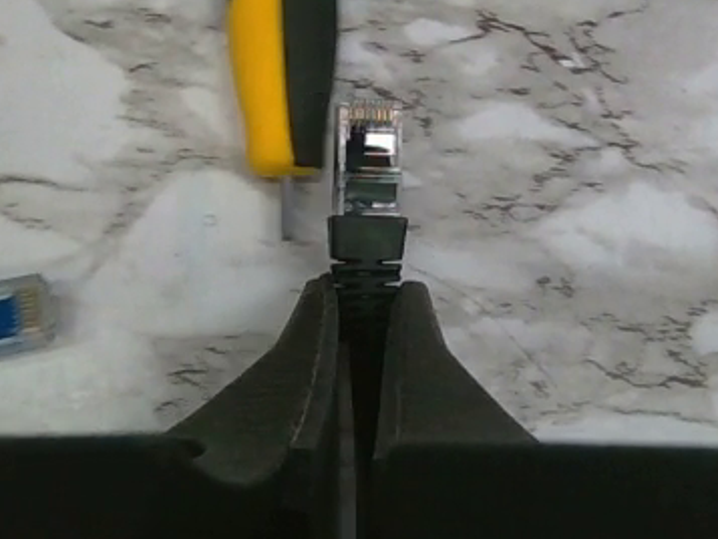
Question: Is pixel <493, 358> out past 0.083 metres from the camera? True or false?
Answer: true

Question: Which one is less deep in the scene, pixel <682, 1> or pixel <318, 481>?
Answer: Between pixel <682, 1> and pixel <318, 481>, the one that comes first in depth is pixel <318, 481>.

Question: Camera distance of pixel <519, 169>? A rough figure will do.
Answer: In this image, the depth of pixel <519, 169> is roughly 0.17 metres.

